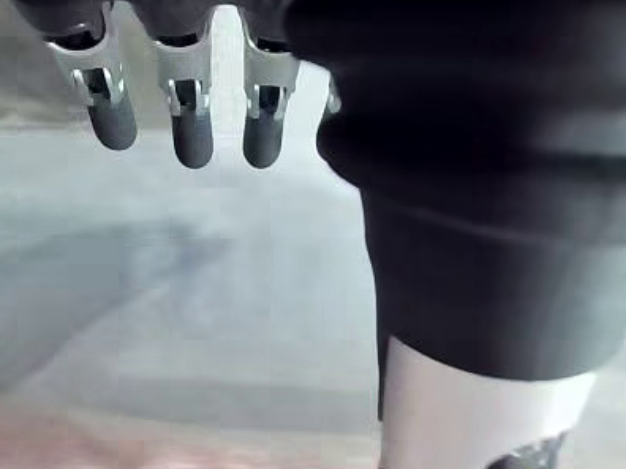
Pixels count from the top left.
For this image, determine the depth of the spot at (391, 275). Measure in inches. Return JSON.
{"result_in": 2.8}
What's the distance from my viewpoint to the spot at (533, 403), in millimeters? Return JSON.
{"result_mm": 68}
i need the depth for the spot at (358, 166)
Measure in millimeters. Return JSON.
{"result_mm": 64}
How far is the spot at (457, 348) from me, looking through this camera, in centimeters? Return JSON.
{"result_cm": 6.8}
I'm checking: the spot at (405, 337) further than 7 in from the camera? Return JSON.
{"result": false}
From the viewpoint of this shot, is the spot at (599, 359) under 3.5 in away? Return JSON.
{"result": true}
